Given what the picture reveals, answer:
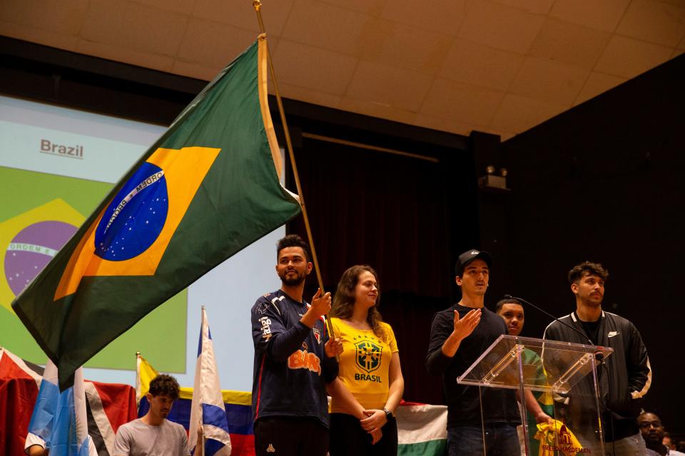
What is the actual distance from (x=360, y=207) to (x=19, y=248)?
3299 mm

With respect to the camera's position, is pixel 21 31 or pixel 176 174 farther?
pixel 21 31

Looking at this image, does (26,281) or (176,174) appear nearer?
(176,174)

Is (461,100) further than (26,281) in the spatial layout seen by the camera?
Yes

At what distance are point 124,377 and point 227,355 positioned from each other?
2.60 ft

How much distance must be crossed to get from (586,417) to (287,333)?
3.77 feet

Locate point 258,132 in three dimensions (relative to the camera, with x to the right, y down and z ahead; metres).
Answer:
(-0.32, -0.36, 3.28)

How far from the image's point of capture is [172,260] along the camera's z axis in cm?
311

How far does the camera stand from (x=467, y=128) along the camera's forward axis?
8.07m

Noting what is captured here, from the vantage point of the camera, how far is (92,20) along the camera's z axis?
6.41m

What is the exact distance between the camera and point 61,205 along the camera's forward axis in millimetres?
6066

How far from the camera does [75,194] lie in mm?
6152

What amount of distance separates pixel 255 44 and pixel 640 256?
4.94 metres

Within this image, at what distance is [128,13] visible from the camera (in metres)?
6.45

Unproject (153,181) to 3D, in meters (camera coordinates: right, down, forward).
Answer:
(-0.70, -0.17, 3.23)

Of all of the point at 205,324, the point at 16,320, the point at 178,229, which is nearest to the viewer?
the point at 178,229

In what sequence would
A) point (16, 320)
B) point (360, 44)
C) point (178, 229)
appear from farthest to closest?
point (360, 44) > point (16, 320) > point (178, 229)

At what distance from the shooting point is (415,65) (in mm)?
7375

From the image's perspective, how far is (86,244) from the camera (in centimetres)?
313

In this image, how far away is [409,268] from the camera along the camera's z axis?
27.0 ft

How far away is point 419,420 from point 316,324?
1.79m

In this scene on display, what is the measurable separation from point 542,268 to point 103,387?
14.5 ft

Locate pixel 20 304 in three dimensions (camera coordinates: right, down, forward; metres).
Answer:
(-1.10, 0.26, 2.97)
